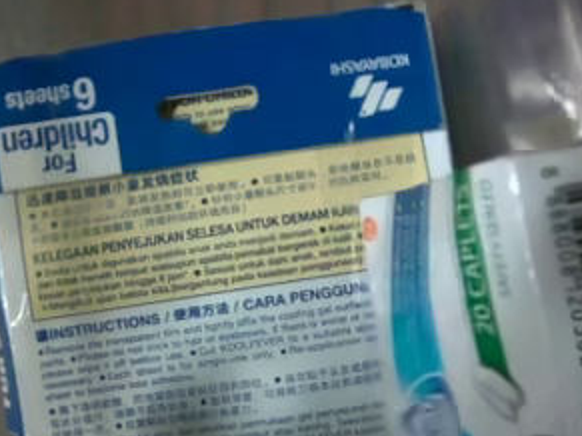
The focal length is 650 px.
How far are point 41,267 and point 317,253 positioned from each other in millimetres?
58

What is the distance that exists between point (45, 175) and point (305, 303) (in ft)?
0.199

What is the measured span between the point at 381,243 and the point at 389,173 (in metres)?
0.015

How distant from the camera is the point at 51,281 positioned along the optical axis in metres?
0.132

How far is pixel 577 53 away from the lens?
0.180 metres

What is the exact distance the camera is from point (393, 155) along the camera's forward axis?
0.451 ft

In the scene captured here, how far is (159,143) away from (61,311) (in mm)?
41

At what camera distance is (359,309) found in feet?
0.445

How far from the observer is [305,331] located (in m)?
0.135

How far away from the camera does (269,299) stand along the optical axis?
13.5 centimetres

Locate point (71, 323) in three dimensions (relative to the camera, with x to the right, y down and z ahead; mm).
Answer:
(-46, 22, 132)

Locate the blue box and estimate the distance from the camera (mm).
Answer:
(197, 335), 134 mm

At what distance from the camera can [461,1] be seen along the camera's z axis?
0.178 meters

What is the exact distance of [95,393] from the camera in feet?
0.434

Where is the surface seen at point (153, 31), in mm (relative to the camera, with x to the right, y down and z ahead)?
(-36, -49, 169)
